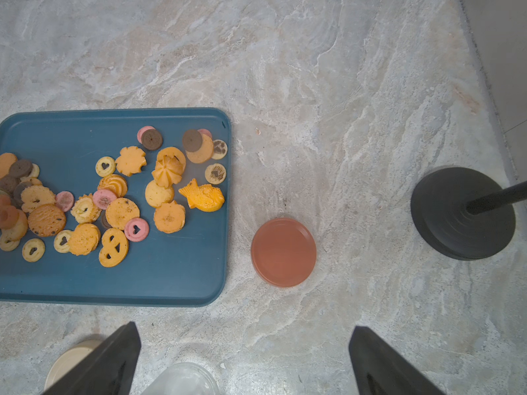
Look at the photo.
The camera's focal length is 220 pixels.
To pick up the orange lid, how wide is it across?
[a] 4.6 cm
[b] 8.3 cm
b
camera to the tray distance pls
[a] 29.7 cm
[b] 112.6 cm
[c] 57.8 cm
a
Give the depth of the microphone stand relative to the camera.
[a] 105.2 cm
[b] 54.2 cm
[c] 27.9 cm
[d] 204.2 cm
c
Depth estimate for the orange lid, please.
[a] 28.2 cm
[b] 58.5 cm
a
